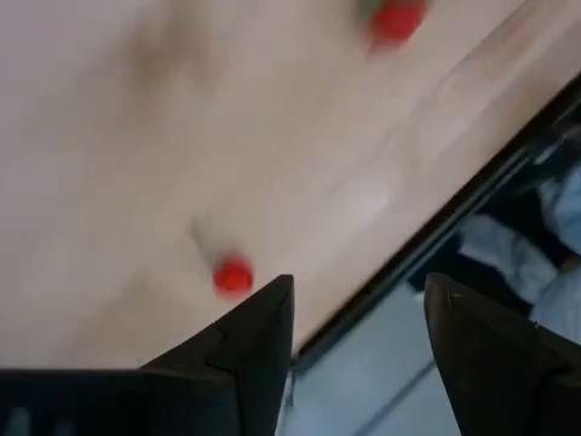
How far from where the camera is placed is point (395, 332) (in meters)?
0.354

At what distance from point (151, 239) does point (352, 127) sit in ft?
0.450

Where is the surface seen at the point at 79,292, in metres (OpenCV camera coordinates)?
(-0.117, 0.041, 0.222)

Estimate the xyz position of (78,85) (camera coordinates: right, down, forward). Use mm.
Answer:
(-95, -59, 181)

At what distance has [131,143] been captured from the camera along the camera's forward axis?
7.88 inches

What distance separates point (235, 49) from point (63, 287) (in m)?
0.156

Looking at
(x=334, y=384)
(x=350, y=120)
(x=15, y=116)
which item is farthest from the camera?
(x=334, y=384)

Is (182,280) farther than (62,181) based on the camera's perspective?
Yes

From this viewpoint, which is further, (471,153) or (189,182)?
(471,153)

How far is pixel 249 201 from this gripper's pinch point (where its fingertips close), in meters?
0.141

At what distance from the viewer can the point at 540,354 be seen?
6.0 cm

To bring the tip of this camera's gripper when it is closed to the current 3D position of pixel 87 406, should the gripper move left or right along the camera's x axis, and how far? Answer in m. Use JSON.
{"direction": "left", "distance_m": 0.035}

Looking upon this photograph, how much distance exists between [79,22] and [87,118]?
4.0 centimetres

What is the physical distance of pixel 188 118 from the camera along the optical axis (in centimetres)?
20.5

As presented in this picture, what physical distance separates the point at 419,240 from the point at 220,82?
19.7 cm

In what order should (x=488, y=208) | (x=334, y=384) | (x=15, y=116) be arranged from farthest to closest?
(x=334, y=384) > (x=488, y=208) > (x=15, y=116)

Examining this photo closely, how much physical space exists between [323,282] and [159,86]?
0.574ft

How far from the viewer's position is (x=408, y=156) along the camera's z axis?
273mm

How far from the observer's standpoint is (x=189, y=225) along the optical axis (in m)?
0.231

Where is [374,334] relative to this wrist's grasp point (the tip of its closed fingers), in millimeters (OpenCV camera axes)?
(58, 83, 235)

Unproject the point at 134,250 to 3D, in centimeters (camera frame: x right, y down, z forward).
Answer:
(-8.7, 1.8, 22.5)

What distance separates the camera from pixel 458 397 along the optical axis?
0.260 ft

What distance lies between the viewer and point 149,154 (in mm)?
206

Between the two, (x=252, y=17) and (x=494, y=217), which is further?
(x=494, y=217)

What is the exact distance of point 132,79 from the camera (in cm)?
18.8

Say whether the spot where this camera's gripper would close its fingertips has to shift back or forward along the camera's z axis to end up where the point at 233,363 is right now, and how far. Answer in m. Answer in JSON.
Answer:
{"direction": "back", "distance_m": 0.044}

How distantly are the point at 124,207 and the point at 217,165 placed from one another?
2.12 inches
